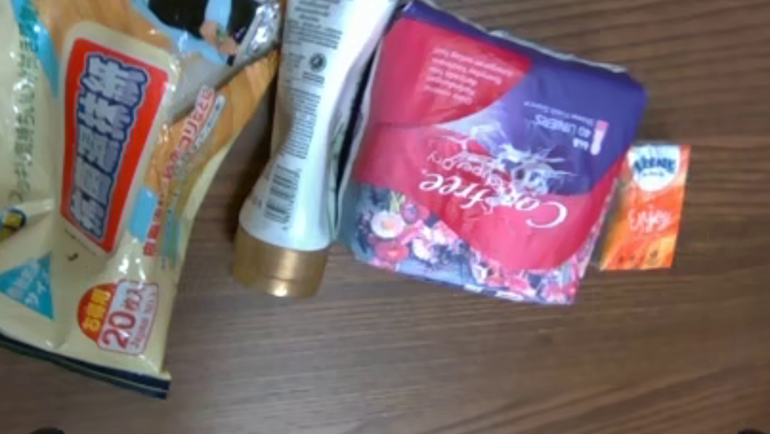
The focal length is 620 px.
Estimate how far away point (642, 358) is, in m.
0.418
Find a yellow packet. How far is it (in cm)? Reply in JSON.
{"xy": [125, 58], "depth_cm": 25.6}
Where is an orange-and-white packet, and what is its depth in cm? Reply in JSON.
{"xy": [642, 230], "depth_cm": 35.0}
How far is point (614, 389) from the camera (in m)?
0.420
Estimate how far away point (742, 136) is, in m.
0.387
